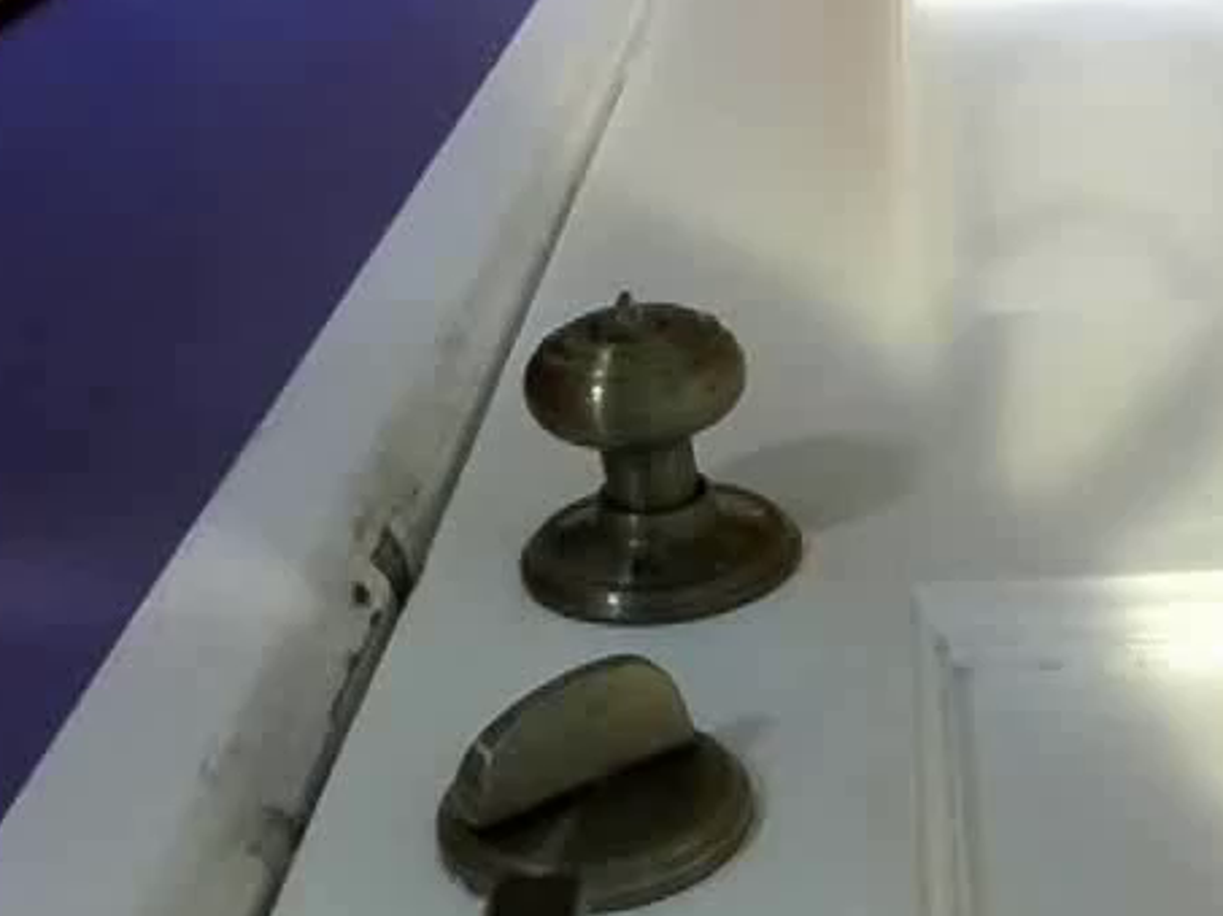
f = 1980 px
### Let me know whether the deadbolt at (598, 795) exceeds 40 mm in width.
yes

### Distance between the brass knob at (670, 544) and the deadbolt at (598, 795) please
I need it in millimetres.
111

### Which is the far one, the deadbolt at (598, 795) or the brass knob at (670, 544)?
brass knob

